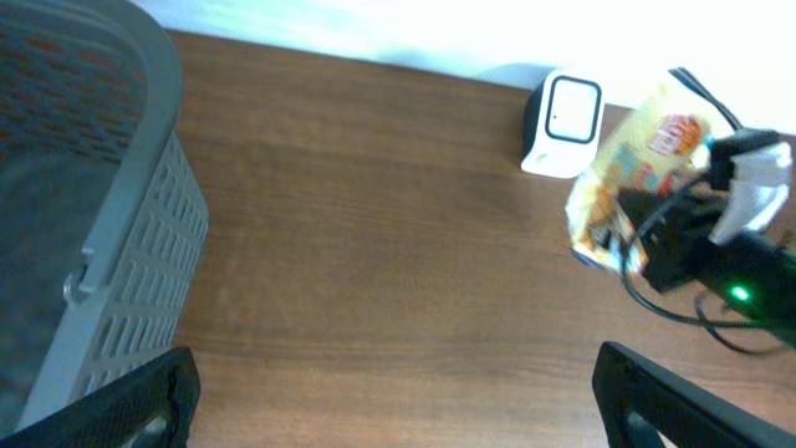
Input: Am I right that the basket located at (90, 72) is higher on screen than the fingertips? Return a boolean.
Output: True.
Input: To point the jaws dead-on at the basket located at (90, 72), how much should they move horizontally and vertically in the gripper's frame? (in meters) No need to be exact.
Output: In the gripper frame, pointing the fingers straight at the basket located at (90, 72) calls for a shift of 0.24 meters to the left and 0.04 meters up.
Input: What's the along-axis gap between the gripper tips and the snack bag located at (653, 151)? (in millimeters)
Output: Approx. 304 millimeters.
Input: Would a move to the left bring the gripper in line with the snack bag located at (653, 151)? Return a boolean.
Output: False
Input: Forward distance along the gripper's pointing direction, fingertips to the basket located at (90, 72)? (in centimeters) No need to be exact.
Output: 26 centimeters in the pointing direction.
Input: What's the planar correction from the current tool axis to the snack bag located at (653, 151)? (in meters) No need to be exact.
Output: Move the gripper 0.24 meters to the right and 0.03 meters down.
